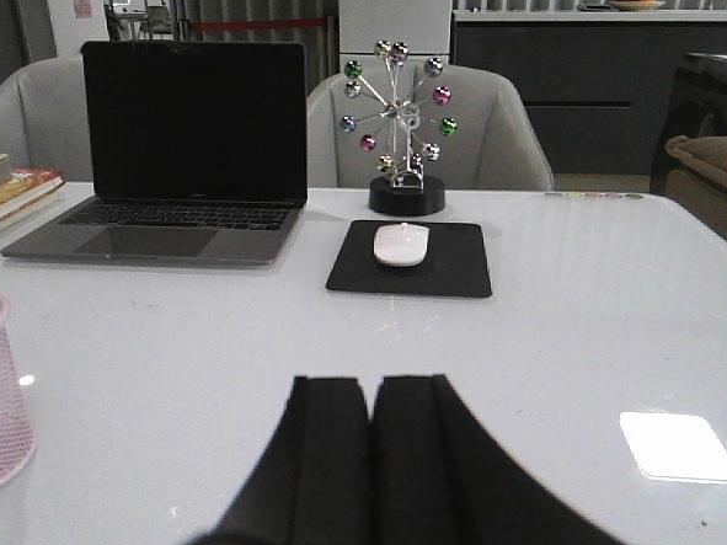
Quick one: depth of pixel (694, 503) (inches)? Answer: 14in
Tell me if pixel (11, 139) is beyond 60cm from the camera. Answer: Yes
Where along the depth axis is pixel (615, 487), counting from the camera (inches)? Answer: 14in
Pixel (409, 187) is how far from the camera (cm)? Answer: 81cm
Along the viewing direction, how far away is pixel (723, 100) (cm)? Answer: 176cm
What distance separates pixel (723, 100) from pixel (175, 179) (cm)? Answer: 163cm
